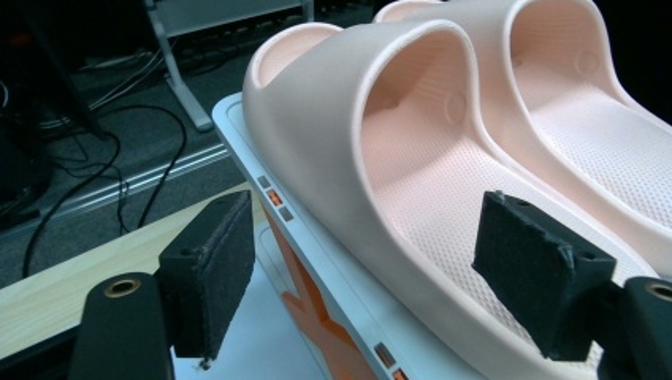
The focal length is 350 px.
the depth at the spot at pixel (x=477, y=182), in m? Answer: 0.164 m
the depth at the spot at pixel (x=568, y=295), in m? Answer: 0.068 m
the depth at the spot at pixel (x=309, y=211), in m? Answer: 0.181 m
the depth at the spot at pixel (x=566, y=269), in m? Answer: 0.067 m
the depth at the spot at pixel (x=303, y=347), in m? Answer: 0.300 m
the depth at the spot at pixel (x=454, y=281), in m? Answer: 0.130 m
